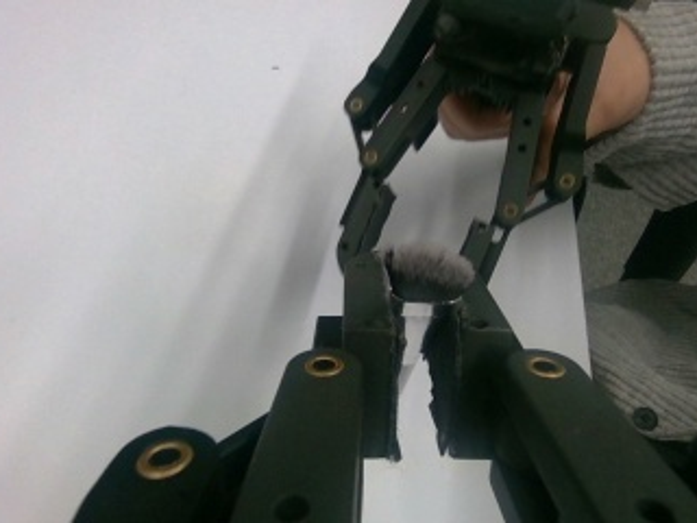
(1) Determine whether the surface at column 663, row 338 or the small brush near column 428, row 269 is closer to the camera.
Solution: The small brush near column 428, row 269 is nearer the lens.
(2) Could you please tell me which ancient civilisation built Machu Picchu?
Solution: The Inca
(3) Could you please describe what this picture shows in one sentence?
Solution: Two dark mechanical grippers meet over a white surface around a small item with a fuzzy grey top, while a person in a grey knitted sleeve holds the farther gripper.
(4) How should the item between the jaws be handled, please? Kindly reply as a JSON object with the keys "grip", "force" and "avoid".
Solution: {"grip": "hold it by the firmer part below the soft top", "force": "gentle but steady", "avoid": "crushing or bending the soft fibres"}
